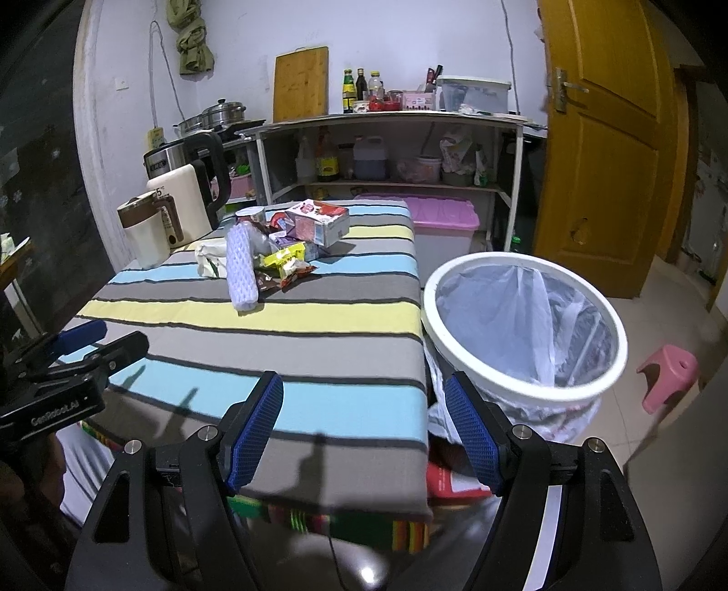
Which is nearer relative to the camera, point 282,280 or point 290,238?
point 282,280

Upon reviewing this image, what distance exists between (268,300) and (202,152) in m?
0.449

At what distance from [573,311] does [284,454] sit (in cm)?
37.0

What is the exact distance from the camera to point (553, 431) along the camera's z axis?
187mm

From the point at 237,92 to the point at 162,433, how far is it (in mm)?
1787

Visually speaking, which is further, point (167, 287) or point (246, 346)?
point (167, 287)

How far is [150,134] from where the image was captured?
3.110 ft

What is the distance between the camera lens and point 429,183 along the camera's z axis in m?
1.151

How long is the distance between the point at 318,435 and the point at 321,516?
0.187ft

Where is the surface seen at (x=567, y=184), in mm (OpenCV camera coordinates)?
(794, -468, 788)

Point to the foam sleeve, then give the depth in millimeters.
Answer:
[241,268], 290 millimeters

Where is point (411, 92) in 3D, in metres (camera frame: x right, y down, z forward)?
(0.228, -0.986, 0.998)

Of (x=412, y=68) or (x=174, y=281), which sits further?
(x=412, y=68)

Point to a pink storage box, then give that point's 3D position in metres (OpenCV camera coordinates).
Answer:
[442,223], at (0.284, -0.293, 0.938)

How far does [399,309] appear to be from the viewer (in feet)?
0.901

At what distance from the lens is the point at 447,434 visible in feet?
0.799

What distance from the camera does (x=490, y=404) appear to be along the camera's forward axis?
8.6 cm

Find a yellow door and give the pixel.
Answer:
(605, 137)

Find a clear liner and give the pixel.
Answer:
[523,328]

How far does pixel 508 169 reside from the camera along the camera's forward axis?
3.440 feet

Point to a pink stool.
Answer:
[667,378]

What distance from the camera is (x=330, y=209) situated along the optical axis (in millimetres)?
344
